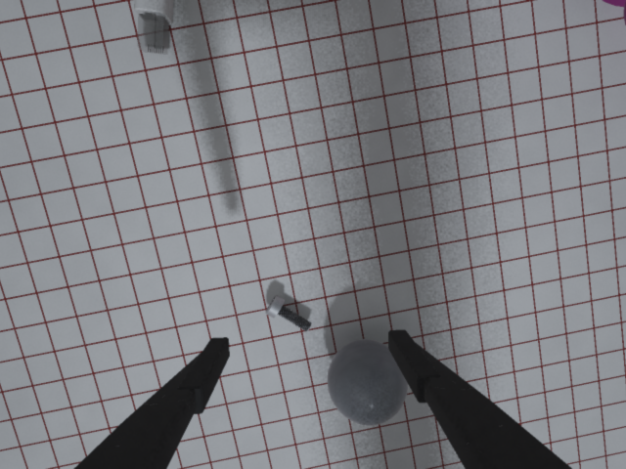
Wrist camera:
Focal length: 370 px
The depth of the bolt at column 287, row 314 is 19.3 cm.
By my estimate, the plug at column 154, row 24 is 16.9 cm from the camera.
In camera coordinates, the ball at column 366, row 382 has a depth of 16.7 cm.
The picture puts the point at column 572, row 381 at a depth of 21.3 cm.
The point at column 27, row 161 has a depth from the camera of 18.7 cm.
